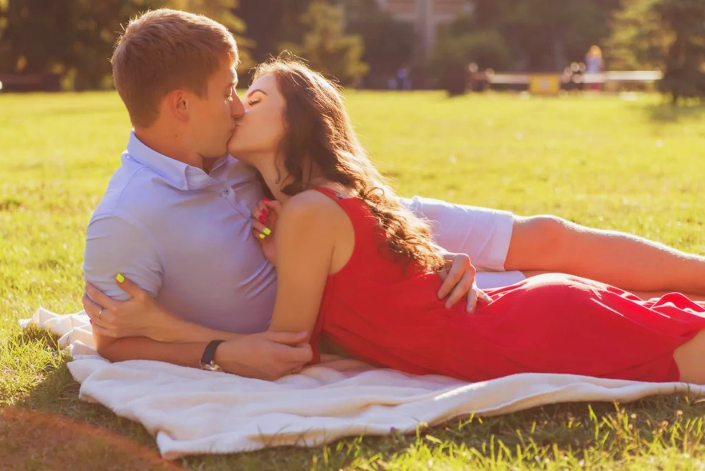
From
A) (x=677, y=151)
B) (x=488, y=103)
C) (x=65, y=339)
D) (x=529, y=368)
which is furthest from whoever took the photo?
(x=488, y=103)

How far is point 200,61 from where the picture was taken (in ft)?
11.1

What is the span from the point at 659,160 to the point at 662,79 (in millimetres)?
13586

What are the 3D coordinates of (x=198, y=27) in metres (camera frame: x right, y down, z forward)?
(-0.60, -0.81, 3.41)

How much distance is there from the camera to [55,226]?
6.88 m

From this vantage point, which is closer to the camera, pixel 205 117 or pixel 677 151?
pixel 205 117

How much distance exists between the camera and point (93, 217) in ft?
10.9

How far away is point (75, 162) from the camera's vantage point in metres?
11.1

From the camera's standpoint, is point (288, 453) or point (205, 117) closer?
point (288, 453)

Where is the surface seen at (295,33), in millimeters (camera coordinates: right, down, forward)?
(-3290, -11561, 50125)

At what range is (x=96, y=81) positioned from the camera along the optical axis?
38.9 m

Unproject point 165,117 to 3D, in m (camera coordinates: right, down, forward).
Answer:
(-0.74, -0.47, 3.47)

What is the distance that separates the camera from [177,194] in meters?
3.42

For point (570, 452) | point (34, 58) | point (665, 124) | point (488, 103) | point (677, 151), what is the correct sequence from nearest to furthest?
1. point (570, 452)
2. point (677, 151)
3. point (665, 124)
4. point (488, 103)
5. point (34, 58)

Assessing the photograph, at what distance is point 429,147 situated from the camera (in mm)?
12977

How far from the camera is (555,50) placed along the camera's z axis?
182ft

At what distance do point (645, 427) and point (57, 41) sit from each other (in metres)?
37.4

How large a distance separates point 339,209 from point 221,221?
1.89ft

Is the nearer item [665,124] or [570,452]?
[570,452]

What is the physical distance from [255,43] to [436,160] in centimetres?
4006

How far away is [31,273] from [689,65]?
20628 mm

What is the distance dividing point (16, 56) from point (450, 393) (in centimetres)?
3813

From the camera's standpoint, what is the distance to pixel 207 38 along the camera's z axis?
3.41m
